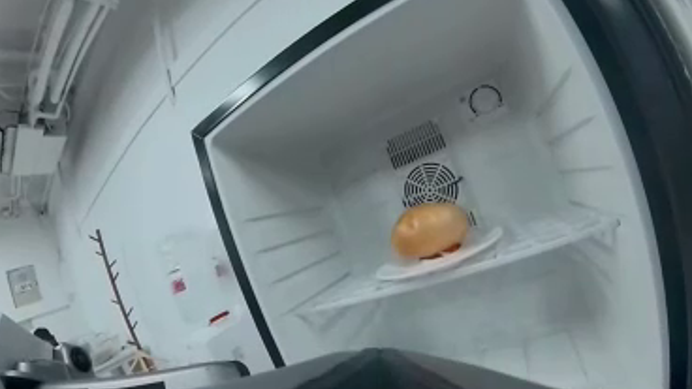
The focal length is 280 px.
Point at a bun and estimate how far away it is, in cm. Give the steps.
Pixel: (431, 228)
Opposite edges: (393, 231), (467, 231)
Span in the image = 467 − 393 = 74 px
True span ≈ 7.9 cm
Depth = focal length × true span / span in the image = 280 × 7.9 / 74 = 29.9 cm
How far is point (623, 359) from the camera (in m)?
0.224
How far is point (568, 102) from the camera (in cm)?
21.5
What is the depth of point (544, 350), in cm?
32.3
